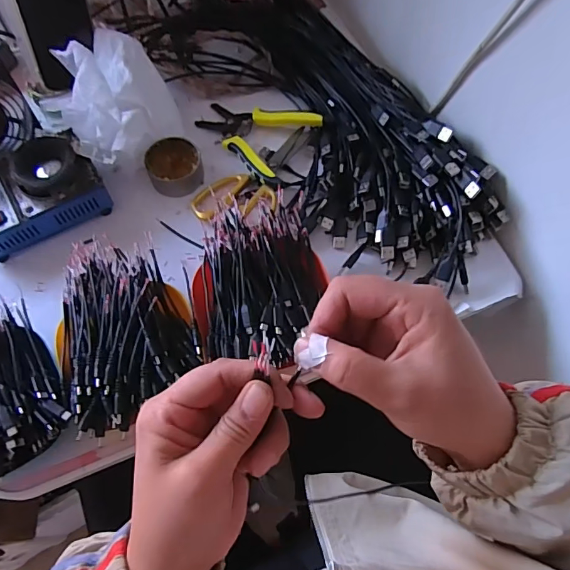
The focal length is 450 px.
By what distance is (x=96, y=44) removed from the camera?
0.571m

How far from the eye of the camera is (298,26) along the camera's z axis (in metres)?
0.639

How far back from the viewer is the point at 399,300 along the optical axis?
0.226m

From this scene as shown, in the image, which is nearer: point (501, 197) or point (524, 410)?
point (524, 410)

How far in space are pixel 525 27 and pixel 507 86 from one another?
48 millimetres

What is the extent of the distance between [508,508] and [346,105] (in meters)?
0.484

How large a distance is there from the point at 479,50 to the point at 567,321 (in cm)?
27.2

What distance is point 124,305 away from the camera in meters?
0.420

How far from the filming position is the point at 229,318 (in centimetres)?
42.9

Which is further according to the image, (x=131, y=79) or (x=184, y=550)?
(x=131, y=79)

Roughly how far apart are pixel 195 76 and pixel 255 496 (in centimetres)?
63.7

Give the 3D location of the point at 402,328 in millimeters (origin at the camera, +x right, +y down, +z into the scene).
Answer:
(59, 24, 227)

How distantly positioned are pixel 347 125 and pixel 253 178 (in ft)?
0.409

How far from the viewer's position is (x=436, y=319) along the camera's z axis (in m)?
0.222

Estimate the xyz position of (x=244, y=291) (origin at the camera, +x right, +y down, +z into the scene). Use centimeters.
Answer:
(-4.0, 1.0, 43.4)

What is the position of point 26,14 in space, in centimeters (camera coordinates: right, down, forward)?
(-29.3, -29.5, 55.8)

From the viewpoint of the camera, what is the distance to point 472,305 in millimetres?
481

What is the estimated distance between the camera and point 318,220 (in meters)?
0.521

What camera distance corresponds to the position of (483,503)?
0.240 metres

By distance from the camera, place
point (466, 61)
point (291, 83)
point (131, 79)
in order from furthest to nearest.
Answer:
point (291, 83) → point (131, 79) → point (466, 61)

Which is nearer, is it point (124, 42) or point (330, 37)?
point (124, 42)

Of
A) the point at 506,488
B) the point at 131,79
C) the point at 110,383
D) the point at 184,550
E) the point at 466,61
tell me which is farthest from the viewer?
the point at 131,79

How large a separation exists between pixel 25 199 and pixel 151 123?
0.165 metres
